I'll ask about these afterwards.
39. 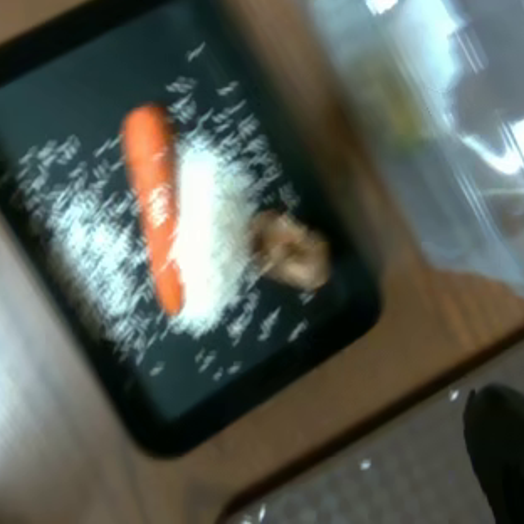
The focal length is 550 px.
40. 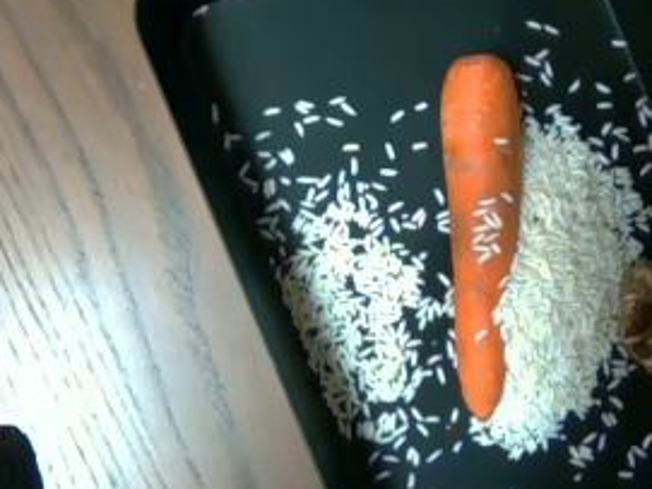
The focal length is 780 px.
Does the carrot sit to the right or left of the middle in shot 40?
right
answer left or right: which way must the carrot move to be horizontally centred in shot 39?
right
